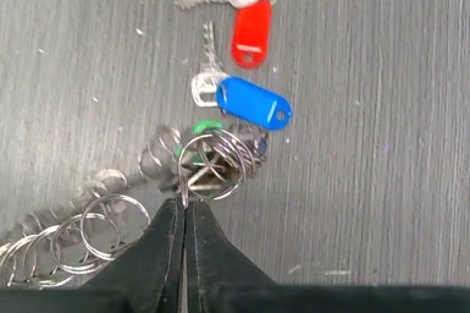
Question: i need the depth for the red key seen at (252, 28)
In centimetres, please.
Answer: 29.7 centimetres

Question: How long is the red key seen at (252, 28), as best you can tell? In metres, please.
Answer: 0.040 metres

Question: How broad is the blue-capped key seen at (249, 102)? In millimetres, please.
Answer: 22 millimetres

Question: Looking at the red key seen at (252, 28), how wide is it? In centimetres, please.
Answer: 2.0 centimetres

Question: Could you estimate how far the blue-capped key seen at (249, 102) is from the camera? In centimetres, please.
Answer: 29.2 centimetres

